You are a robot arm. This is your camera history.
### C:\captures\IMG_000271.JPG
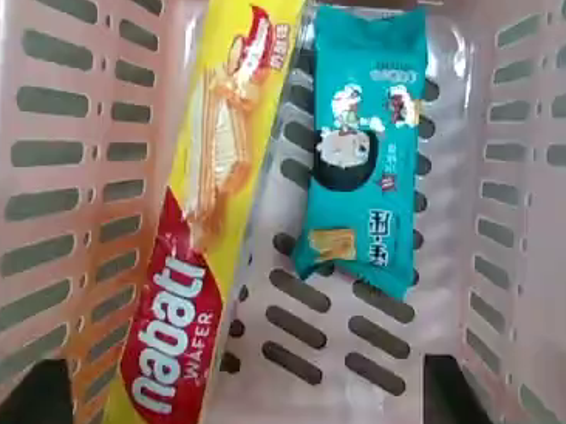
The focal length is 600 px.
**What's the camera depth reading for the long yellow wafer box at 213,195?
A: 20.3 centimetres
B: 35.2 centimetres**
A

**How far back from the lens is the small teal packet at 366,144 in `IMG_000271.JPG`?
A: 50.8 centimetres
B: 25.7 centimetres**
B

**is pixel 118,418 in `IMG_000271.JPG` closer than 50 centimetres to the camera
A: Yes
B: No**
A

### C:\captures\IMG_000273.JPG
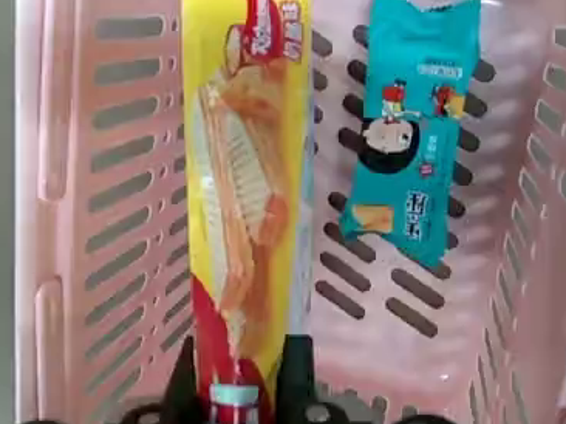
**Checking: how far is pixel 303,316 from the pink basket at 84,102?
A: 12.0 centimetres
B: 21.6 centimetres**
A

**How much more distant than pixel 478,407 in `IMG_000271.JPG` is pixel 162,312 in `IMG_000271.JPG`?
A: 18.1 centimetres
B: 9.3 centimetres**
B

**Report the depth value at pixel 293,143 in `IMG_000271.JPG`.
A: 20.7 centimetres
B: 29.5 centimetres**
B

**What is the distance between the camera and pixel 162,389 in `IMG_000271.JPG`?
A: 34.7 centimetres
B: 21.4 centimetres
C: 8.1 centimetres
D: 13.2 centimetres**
B

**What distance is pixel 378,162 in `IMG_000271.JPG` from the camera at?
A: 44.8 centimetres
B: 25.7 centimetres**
B

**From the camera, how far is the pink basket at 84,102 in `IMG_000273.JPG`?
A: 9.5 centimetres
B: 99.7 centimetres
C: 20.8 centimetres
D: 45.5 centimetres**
C

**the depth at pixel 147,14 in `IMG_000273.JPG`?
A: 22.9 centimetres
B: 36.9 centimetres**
A

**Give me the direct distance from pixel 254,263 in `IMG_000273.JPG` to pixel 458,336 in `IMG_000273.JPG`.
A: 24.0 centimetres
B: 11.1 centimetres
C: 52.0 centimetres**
A

